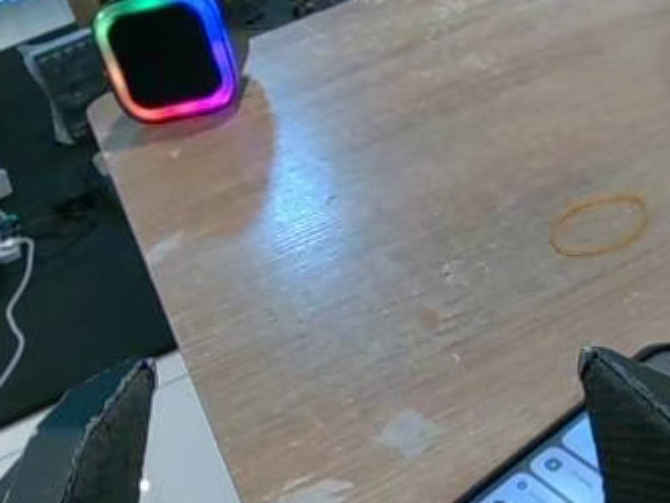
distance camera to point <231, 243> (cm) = 38.7
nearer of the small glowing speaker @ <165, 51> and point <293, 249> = point <293, 249>
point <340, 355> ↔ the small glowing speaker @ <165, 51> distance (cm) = 28.1
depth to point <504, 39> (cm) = 51.4
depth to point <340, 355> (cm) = 30.1
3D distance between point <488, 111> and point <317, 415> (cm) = 22.5
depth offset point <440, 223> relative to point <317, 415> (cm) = 8.3
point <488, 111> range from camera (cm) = 43.9
